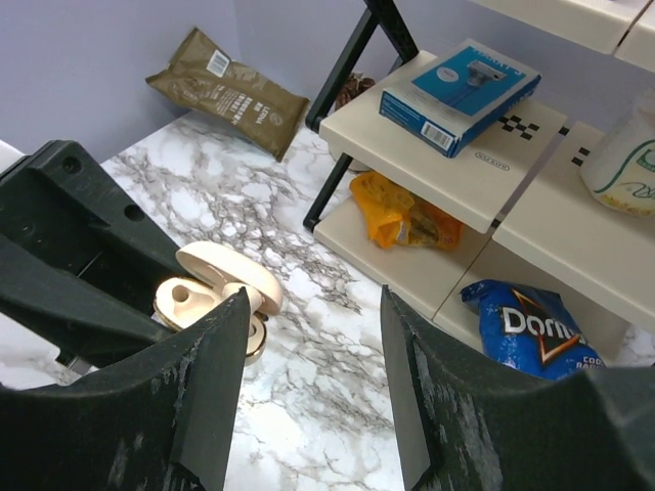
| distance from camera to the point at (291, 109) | 81.0 centimeters |
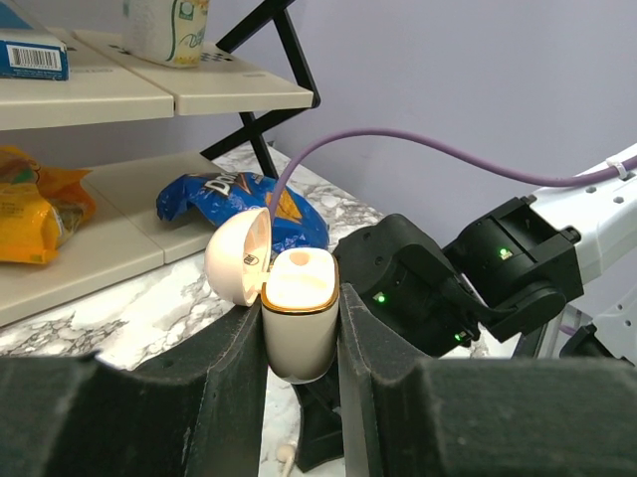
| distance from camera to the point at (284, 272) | 12.2 centimeters |
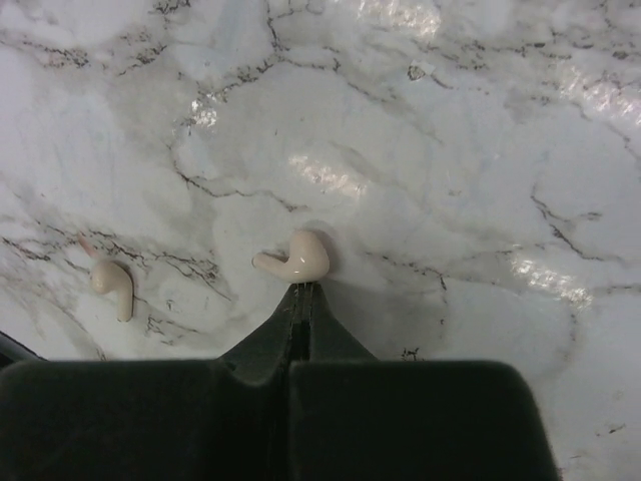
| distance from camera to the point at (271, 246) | 15.1 centimeters |
